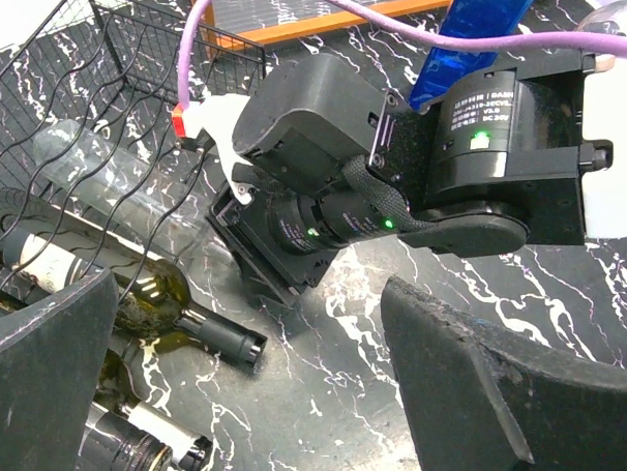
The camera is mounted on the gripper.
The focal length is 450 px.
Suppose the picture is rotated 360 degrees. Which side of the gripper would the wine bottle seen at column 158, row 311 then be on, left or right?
Left.
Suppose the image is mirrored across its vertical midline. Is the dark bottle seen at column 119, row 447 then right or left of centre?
Right.
